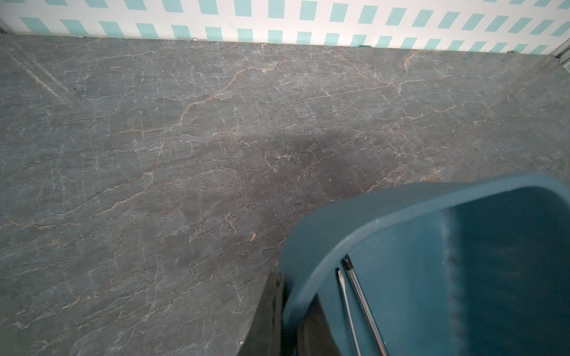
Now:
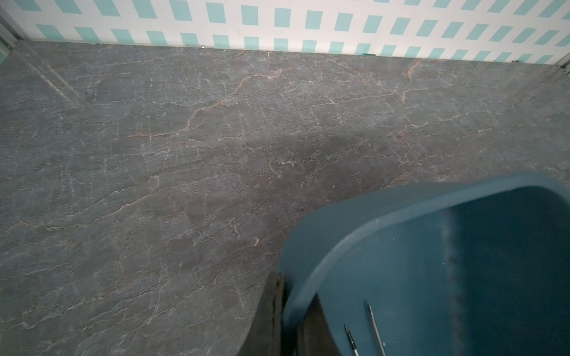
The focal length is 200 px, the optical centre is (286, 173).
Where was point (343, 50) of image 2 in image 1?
[338, 41]
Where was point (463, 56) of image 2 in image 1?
[459, 47]
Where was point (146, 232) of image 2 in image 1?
[141, 229]
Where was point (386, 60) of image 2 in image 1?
[382, 52]
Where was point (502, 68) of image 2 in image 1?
[497, 58]
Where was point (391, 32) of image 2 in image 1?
[387, 23]
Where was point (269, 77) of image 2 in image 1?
[263, 70]
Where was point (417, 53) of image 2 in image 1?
[413, 44]
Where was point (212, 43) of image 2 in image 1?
[204, 35]
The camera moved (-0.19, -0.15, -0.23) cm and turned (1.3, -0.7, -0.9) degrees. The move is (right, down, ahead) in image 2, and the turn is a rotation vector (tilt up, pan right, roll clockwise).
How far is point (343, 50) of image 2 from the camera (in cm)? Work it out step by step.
Match in image 1: (338, 41)
Lens distortion: small, but non-square pixels can throw off triangulation
Depth by eye: about 44.1 cm
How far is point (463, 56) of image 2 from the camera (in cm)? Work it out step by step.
Match in image 1: (459, 47)
Lens distortion: small, but non-square pixels can throw off triangulation
Depth by eye: about 47.7 cm
